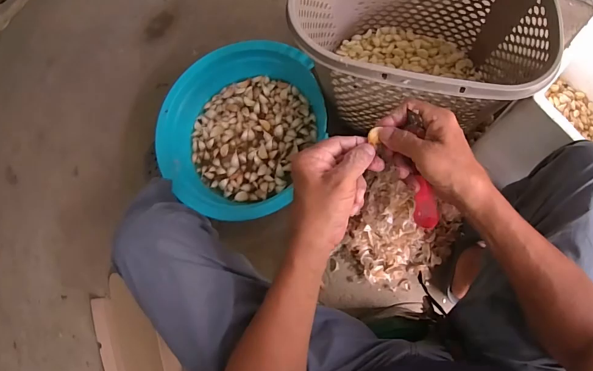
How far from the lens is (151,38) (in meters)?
1.079

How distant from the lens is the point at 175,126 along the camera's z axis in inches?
33.14

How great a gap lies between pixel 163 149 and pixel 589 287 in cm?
81.7

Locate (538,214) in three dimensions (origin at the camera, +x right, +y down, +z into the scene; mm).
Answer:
(308, 36, 406)

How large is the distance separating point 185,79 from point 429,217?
635mm

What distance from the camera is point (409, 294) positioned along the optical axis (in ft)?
2.723

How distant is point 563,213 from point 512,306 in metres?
0.133

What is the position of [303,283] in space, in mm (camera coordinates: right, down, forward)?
(6, 99, 374)

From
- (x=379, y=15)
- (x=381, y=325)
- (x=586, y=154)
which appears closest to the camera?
(x=586, y=154)

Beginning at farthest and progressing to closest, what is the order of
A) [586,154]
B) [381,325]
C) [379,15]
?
1. [379,15]
2. [381,325]
3. [586,154]

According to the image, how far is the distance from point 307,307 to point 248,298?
0.077 metres

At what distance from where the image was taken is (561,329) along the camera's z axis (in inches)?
11.63

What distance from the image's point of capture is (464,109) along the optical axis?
579 mm

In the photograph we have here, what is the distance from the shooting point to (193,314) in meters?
0.404

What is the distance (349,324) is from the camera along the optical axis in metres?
0.473

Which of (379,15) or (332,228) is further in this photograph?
(379,15)

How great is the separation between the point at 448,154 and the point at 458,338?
0.780 ft

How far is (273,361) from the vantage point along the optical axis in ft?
1.155

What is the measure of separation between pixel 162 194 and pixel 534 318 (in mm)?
671

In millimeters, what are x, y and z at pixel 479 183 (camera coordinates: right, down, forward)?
(185, -4, 349)

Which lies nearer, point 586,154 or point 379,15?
point 586,154

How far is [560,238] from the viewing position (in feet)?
1.191
